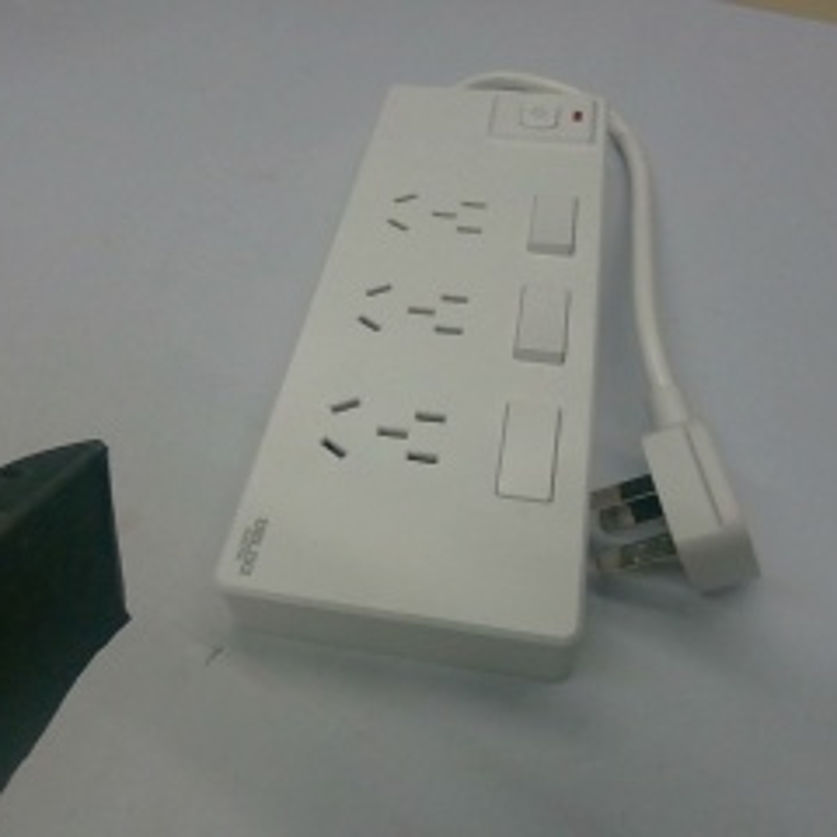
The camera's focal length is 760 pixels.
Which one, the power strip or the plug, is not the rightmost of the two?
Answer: the power strip
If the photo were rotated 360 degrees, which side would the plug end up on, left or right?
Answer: right
